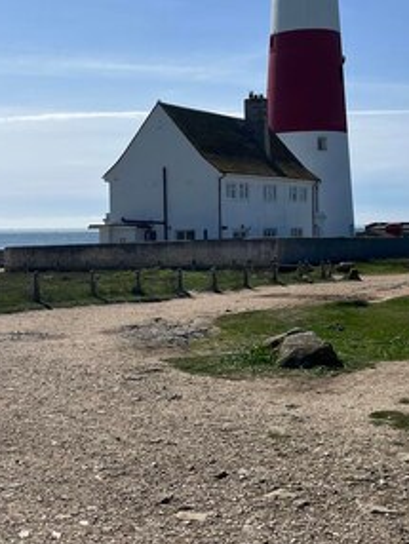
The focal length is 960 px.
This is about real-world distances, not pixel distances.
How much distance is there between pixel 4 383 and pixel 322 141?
4627 cm

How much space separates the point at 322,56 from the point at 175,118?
374 inches

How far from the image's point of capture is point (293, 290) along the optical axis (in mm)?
37551

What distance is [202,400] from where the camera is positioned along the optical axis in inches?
604

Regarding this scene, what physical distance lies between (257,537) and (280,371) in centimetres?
895

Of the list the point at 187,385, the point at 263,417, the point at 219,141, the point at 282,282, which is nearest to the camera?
the point at 263,417

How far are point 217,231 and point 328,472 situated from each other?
46.0 m

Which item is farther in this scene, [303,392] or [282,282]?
[282,282]

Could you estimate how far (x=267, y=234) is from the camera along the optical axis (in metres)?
60.8

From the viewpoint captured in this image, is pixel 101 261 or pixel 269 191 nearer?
pixel 101 261

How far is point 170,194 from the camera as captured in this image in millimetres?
58355

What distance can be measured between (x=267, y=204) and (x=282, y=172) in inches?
100

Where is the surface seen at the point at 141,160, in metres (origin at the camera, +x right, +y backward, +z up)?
(-3.89, -59.35, 6.90)

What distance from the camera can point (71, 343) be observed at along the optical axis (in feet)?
75.4

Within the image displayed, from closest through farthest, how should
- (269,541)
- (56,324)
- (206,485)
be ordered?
(269,541) < (206,485) < (56,324)

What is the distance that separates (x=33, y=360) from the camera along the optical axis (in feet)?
66.6

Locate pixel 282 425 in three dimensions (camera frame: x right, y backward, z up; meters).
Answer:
(1.05, -13.37, -2.08)

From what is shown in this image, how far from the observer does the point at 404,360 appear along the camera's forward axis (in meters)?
18.8

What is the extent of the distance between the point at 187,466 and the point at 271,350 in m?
8.08

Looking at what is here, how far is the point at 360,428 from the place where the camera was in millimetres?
13053

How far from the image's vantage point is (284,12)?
2291 inches

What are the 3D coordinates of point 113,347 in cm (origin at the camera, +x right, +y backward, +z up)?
(-209, -2204, -172)

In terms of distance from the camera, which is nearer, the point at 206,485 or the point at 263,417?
the point at 206,485
